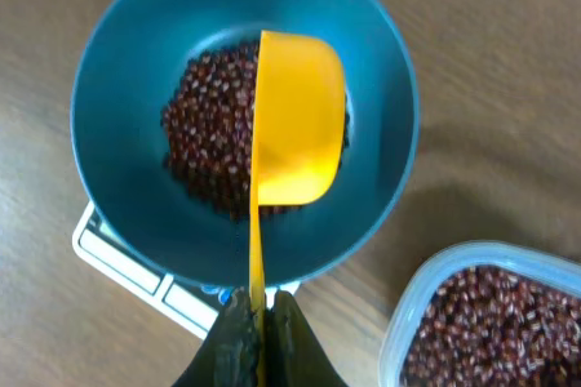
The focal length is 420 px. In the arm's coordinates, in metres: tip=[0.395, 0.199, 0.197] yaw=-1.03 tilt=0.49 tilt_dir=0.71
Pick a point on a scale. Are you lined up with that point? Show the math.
Scale: pixel (189, 303)
Where the gripper would land: (291, 230)
Offset right in the image ≈ -0.072 m
Offset up in the image ≈ -0.057 m
Image right, in the arm's axes = (cos(yaw), sin(yaw)) = (cos(-1.03), sin(-1.03)) = (0.515, -0.857)
Image up, in the arm's axes = (-sin(yaw), cos(yaw)) = (0.857, 0.515)
Move = offset right × image right + offset up × image up = -0.072 × (0.515, -0.857) + (-0.057) × (0.857, 0.515) = (-0.086, 0.032) m
New position = tip + move = (0.395, 0.199) + (-0.086, 0.032) = (0.309, 0.231) m
Distance to move = √((-0.086)² + 0.032²) = 0.092 m
Lined up (within 0.02 m)? 0.092 ≥ 0.02, so no
